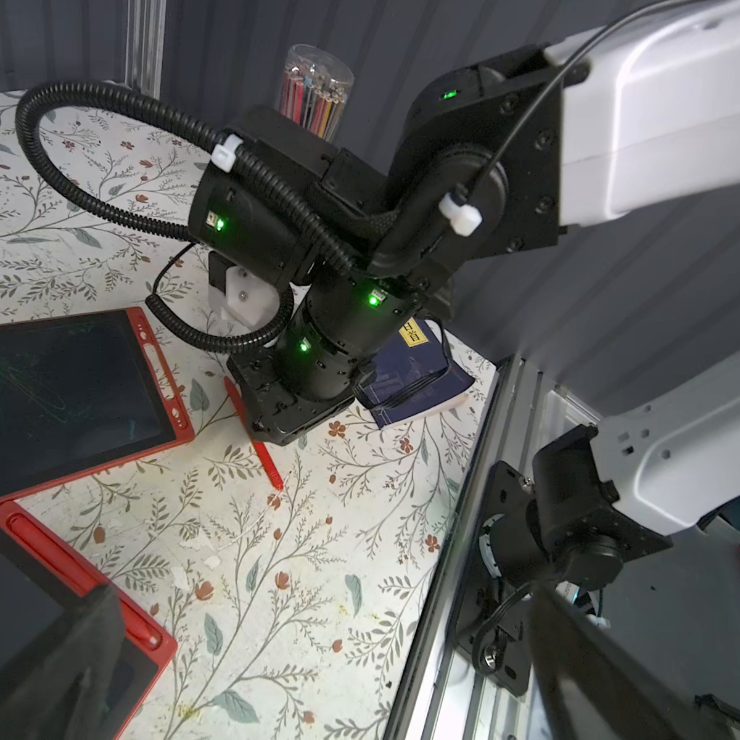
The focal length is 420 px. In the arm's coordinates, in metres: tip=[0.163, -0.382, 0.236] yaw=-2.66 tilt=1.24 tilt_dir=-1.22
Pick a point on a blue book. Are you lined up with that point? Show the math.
Blue book: at (409, 361)
Spot straight below the gripper: (190, 710)
Offset right in the image ≈ 0.184 m
Offset up in the image ≈ 0.307 m
Image right, in the arm's axes = (cos(yaw), sin(yaw)) = (cos(-2.66), sin(-2.66)) = (-0.886, -0.463)
Image up, in the arm's axes = (-sin(yaw), cos(yaw)) = (0.463, -0.886)
Move = offset right × image right + offset up × image up = 0.184 × (-0.886, -0.463) + 0.307 × (0.463, -0.886) = (-0.021, -0.357) m
Goal = tip + move = (0.163, -0.382) + (-0.021, -0.357) = (0.142, -0.739) m
Distance to move = √((-0.021)² + (-0.357)²) = 0.358 m
Lined up (within 0.02 m)? 0.358 ≥ 0.02, so no
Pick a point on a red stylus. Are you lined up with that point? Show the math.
Red stylus: at (277, 484)
Spot straight below the gripper: (190, 710)
Offset right in the image ≈ 0.041 m
Offset up in the image ≈ 0.142 m
Image right, in the arm's axes = (cos(yaw), sin(yaw)) = (cos(-2.66), sin(-2.66)) = (-0.886, -0.463)
Image up, in the arm's axes = (-sin(yaw), cos(yaw)) = (0.463, -0.886)
Move = offset right × image right + offset up × image up = 0.041 × (-0.886, -0.463) + 0.142 × (0.463, -0.886) = (0.029, -0.145) m
Goal = tip + move = (0.163, -0.382) + (0.029, -0.145) = (0.192, -0.527) m
Distance to move = √(0.029² + (-0.145)²) = 0.148 m
Lined up (within 0.02 m)? 0.148 ≥ 0.02, so no
